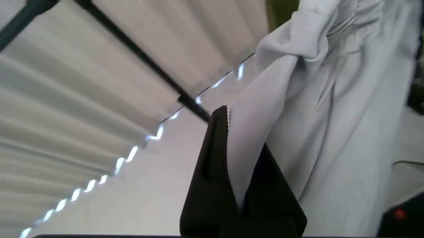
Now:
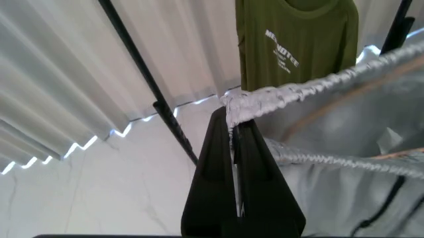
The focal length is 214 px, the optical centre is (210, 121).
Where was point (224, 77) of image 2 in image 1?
[233, 52]
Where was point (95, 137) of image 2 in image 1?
[135, 147]
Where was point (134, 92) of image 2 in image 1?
[155, 95]
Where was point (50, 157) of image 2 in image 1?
[104, 176]
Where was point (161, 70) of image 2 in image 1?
[172, 66]
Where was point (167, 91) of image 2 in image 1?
[184, 84]
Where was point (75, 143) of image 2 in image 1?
[120, 158]
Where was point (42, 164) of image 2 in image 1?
[100, 184]
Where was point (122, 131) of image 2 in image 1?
[155, 135]
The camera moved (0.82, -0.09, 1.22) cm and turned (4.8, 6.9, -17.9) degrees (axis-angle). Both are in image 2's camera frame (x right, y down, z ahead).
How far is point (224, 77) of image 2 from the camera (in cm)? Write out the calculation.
Match in image 1: (233, 52)
Lens distortion: small
Without the rotation = (233, 52) rotated by (-4.8, -6.9, 17.9) degrees = (224, 78)
Shift in y = 78 − 77 = 1 px, too small to triangulate
Estimated depth ≈ 153.4 cm
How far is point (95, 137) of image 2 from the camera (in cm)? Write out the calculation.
Match in image 1: (135, 147)
Lens distortion: small
Without the rotation = (135, 147) rotated by (-4.8, -6.9, 17.9) degrees = (97, 137)
Shift in x = 97 − 95 = 2 px, too small to triangulate
Estimated depth ≈ 166.1 cm
